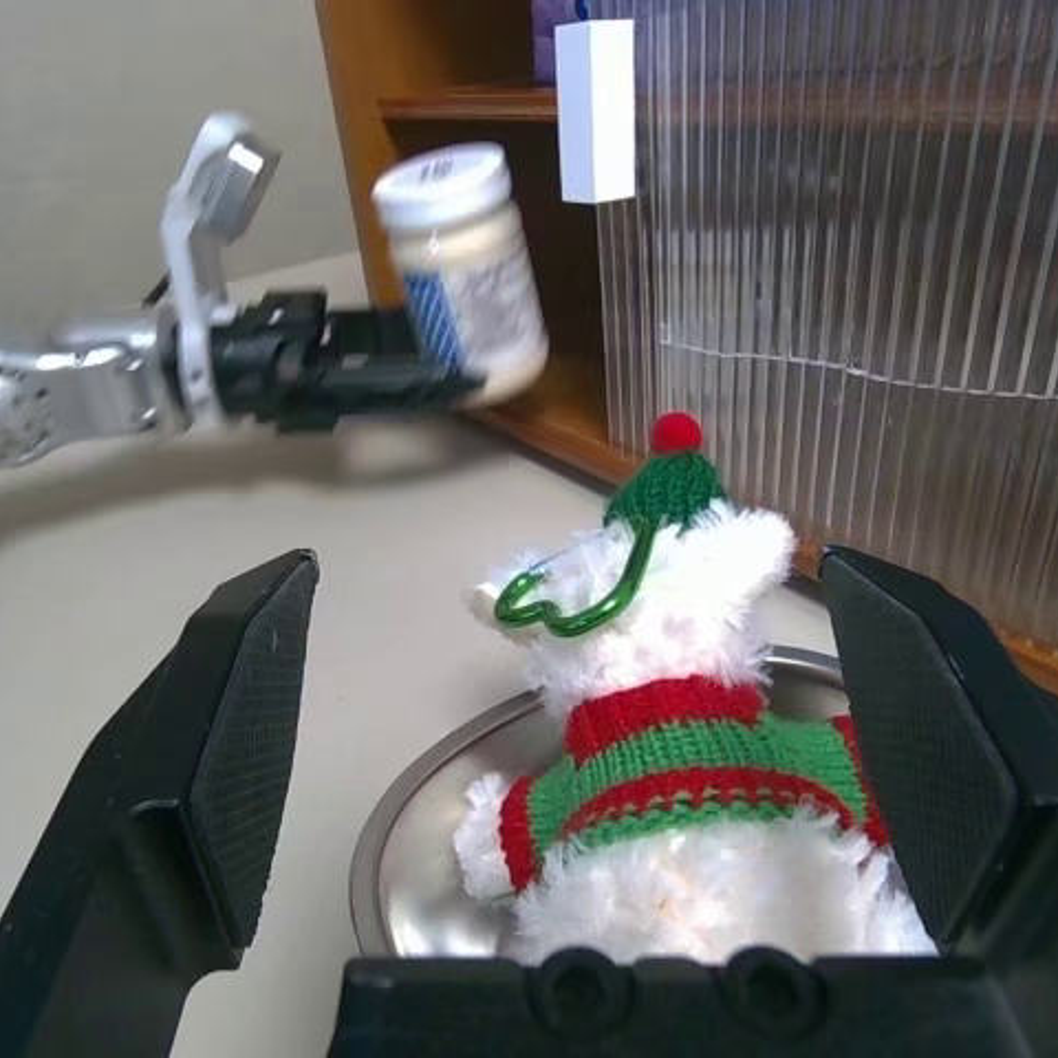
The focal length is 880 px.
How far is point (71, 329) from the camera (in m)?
0.377
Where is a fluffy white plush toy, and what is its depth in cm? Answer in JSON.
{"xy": [702, 825], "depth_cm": 16.5}
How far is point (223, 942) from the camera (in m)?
0.076
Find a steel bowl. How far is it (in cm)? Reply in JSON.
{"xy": [413, 909], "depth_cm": 20.5}
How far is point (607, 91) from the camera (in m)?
0.298
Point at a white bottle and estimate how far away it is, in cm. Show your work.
Position in the image: (448, 210)
Opposite edges: (432, 152), (499, 399)
Span in pixels = sqrt((499 - 432)^2 + (399 - 152)^2) = 256 px
Actual span ≈ 10.6 cm
Depth = focal length * actual span / span in pixels = 880 * 10.6 / 256 = 36.4 cm
